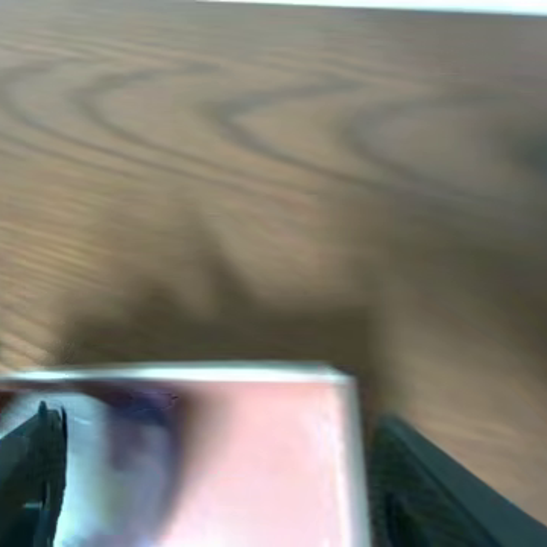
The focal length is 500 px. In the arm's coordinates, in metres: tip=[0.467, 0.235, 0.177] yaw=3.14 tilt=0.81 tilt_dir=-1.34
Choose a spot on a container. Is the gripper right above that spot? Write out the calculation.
Container: pixel (289, 441)
Spot straight below the gripper: (298, 452)
Offset right in the picture ≈ -0.004 m
Offset up in the picture ≈ 0.006 m
Picture right, in the arm's axes = (cos(yaw), sin(yaw)) = (cos(3.14), sin(3.14)) = (-1.000, 0.002)
Picture up, in the arm's axes = (-sin(yaw), cos(yaw)) = (-0.002, -1.000)
Move = offset right × picture right + offset up × picture up = -0.004 × (-1.000, 0.002) + 0.006 × (-0.002, -1.000) = (0.004, -0.006) m
New position = tip + move = (0.467, 0.235) + (0.004, -0.006) = (0.471, 0.229) m
Distance to move = √(0.004² + (-0.006)²) = 0.007 m
Lined up (within 0.02 m)? 0.007 < 0.02, so yes
